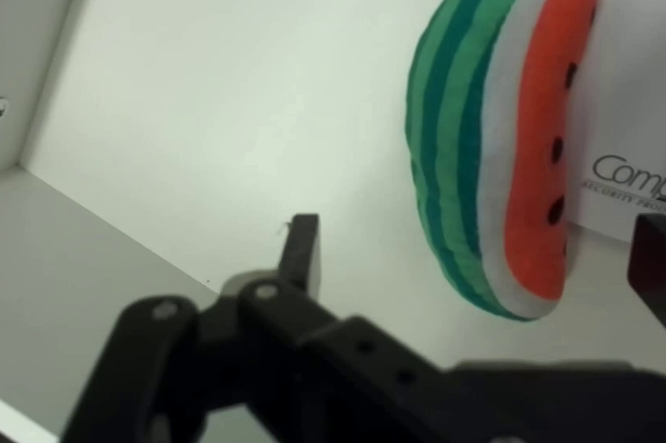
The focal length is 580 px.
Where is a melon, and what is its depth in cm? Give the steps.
Position in the image: (478, 112)
Edges: (406, 95), (566, 117)
Apparent span = sqrt((566 - 406)^2 + (117 - 95)^2) = 162 px
Physical span: about 4.6 cm
Depth = focal length * physical span / apparent span = 580 * 4.6 / 162 = 16.5 cm
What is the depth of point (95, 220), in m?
0.269
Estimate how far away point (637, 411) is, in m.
0.087
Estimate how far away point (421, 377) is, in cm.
8.5
